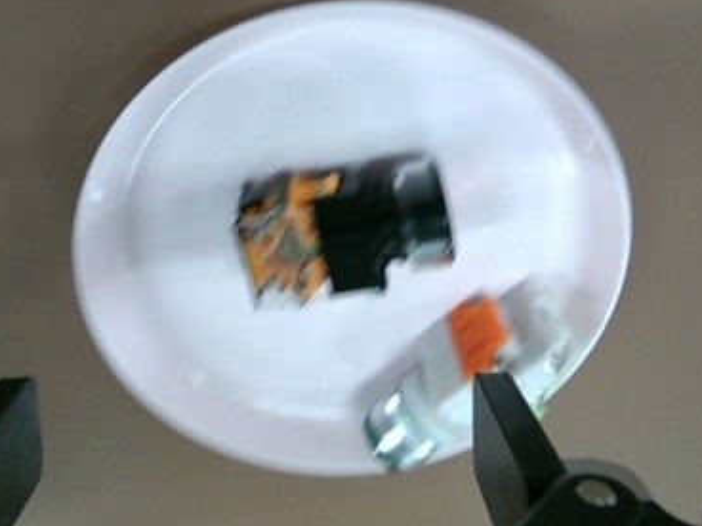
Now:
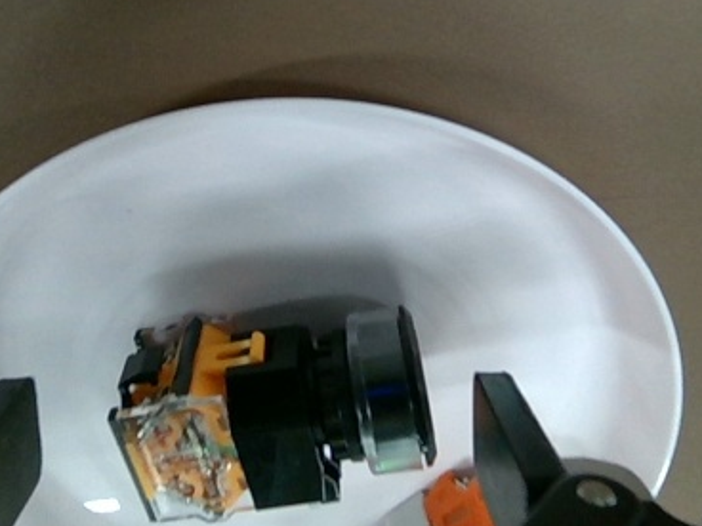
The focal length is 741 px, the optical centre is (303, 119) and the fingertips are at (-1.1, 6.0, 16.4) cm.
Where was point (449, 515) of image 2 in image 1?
[465, 327]
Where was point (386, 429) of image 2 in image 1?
[424, 233]
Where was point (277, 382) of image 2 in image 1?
[347, 204]
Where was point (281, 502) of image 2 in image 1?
[350, 287]
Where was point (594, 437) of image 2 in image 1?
[571, 272]
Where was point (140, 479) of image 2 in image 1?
[249, 273]
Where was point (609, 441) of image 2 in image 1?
[583, 274]
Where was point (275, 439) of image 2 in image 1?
[346, 241]
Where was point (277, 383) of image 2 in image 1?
[347, 205]
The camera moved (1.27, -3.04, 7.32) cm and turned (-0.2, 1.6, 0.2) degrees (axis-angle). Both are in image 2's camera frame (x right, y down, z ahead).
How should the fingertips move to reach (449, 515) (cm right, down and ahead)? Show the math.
Same point in image 1: (465, 327)
Lens distortion: small
Corrected for the turn = (465, 327) rotated by (0.2, -1.6, -0.2) degrees = (444, 323)
Shift in y = 323 - 515 = -192 px
Pixels from centre = 323 - 119 = 204 px
Depth = (focal length * move down - pixels from centre * move ahead) / shift = (741 * (-3.04) - 204 * 7.32) / (-192) = (-2252.64 - 1493.28) / (-192) = -3745.92 / (-192) = 19.5 cm
Right of the camera ≈ 3.9 cm
Down from the camera ≈ 10.6 cm
Offset = (right, down, depth) - fingertips = (3.9, 10.6, 19.5) - (-1.1, 6.0, 16.4) = (5.0, 4.6, 3.1) cm
Would the fingertips close on that exact spot? no
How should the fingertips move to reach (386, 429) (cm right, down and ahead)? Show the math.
Same point in image 1: (424, 233)
Lens distortion: small
Corrected for the turn = (424, 233) rotated by (0.2, -1.6, -0.2) degrees = (403, 230)
Shift in y = 230 - 429 = -199 px
Pixels from centre = 230 - 119 = 111 px
Depth = (focal length * move down - pixels from centre * move ahead) / shift = (741 * (-3.04) - 111 * 7.32) / (-199) = (-2252.64 - 812.52) / (-199) = -3065.16 / (-199) = 15.4 cm
Right of the camera = (x - centre x) * depth / focal length = (386 - 303) * 15.4 / 741 = 1.7 cm
Down from the camera = (y - centre y) * depth / focal length = (429 - 119) * 15.4 / 741 = 6.4 cm
Offset = (right, down, depth) - fingertips = (1.7, 6.4, 15.4) - (-1.1, 6.0, 16.4) = (2.8, 0.4, -1.0) cm
Would the fingertips close on that exact spot? maybe
